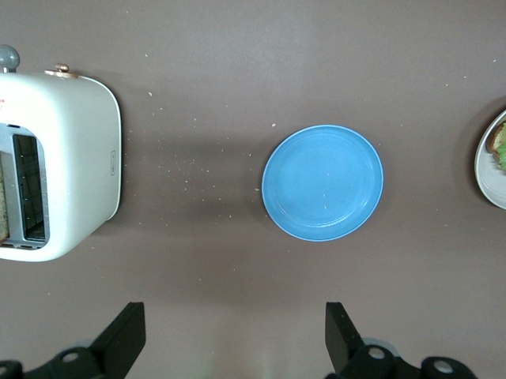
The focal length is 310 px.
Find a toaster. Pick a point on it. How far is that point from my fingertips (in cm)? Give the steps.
Where the fingertips would meet: pixel (236, 308), depth: about 16.4 cm
Toaster: pixel (60, 120), depth: about 33.0 cm
Forward = object depth - fingertip depth = 33.0 - 16.4 = 16.6 cm
Right of the fingertips: about -20.2 cm
Down from the fingertips: about -14.1 cm
Distance = sqrt(forward^2 + right^2 + down^2) = sqrt(16.6^2 + (-20.2)^2 + (-14.1)^2) = 29.7 cm
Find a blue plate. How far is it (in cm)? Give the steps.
Pixel: (322, 181)
Opposite edges: (279, 226), (365, 140)
Size in the image = sqrt((365 - 279)^2 + (226 - 140)^2) = 122 px
Physical size: about 19.8 cm
Depth = focal length * physical size / size in the image = 310 * 19.8 / 122 = 50.3 cm
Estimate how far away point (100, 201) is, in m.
0.43
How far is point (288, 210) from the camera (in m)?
0.53
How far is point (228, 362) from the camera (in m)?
0.65
